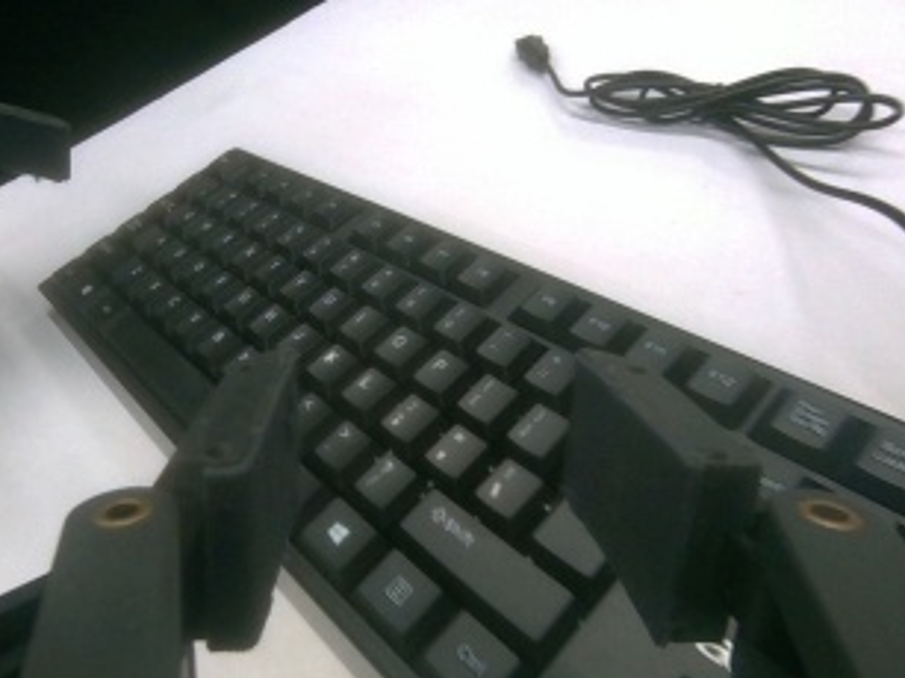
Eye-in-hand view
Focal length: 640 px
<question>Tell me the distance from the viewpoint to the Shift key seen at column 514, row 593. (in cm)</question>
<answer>I'd say 14.9 cm.</answer>
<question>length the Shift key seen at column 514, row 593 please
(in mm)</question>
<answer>I'd put the Shift key seen at column 514, row 593 at 44 mm.</answer>
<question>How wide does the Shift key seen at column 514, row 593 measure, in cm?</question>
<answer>1.4 cm wide.</answer>
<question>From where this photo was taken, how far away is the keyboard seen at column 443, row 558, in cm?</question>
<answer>15.9 cm, roughly.</answer>
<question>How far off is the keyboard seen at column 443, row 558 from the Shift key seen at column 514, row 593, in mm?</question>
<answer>Roughly 19 mm.</answer>
